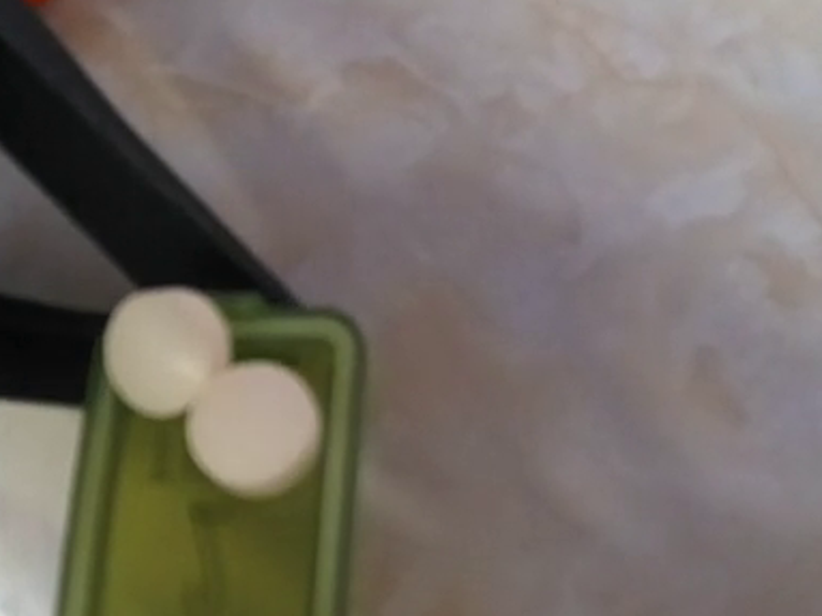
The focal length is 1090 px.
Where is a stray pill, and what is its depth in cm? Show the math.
Location: (166, 348)
Edges: (117, 394), (207, 299)
Size in the image = √((207 - 117)² + (394 - 299)²) = 131 px
Actual size ≈ 1.3 cm
Distance from the camera = focal length · actual size / size in the image = 1090 · 1.3 / 131 = 10.8 cm
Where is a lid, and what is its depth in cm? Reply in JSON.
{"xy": [202, 595], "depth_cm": 10.0}
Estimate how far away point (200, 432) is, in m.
0.10
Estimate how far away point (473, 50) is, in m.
0.16
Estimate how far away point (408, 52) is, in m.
0.16
